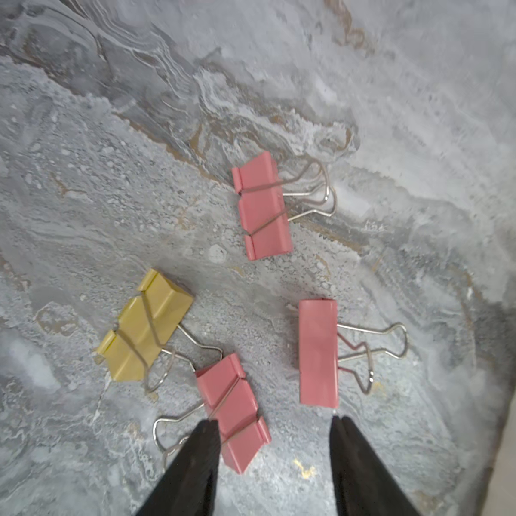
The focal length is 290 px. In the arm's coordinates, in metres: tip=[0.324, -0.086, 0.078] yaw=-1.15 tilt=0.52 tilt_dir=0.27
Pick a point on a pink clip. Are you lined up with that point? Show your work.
Pink clip: at (231, 405)
Going straight down, the gripper lands at: (264, 364)
Gap right in the image: about -0.018 m
Gap up in the image: about -0.015 m
Image right, in the arm's axes = (cos(yaw), sin(yaw)) = (cos(-1.15), sin(-1.15)) = (0.408, -0.913)
Image up, in the arm's axes = (-sin(yaw), cos(yaw)) = (0.913, 0.408)
Move = gap right * image right + gap up * image up = -0.018 * (0.408, -0.913) + (-0.015) * (0.913, 0.408) = (-0.021, 0.010) m
Goal = tip + move = (0.324, -0.086) + (-0.021, 0.010) = (0.303, -0.076) m
Length of the move = sqrt((-0.021)^2 + 0.010^2) = 0.023 m
Lined up (within 0.02 m)? 0.023 >= 0.02, so no
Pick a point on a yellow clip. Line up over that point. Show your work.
Yellow clip: at (128, 348)
Going straight down, the gripper lands at: (264, 364)
Gap right in the image: about -0.067 m
Gap up in the image: about 0.015 m
Image right, in the arm's axes = (cos(yaw), sin(yaw)) = (cos(-1.15), sin(-1.15)) = (0.408, -0.913)
Image up, in the arm's axes = (-sin(yaw), cos(yaw)) = (0.913, 0.408)
Move = gap right * image right + gap up * image up = -0.067 * (0.408, -0.913) + 0.015 * (0.913, 0.408) = (-0.014, 0.067) m
Goal = tip + move = (0.324, -0.086) + (-0.014, 0.067) = (0.310, -0.019) m
Length of the move = sqrt((-0.014)^2 + 0.067^2) = 0.068 m
Lined up to begin with (within 0.02 m)? 0.068 >= 0.02, so no
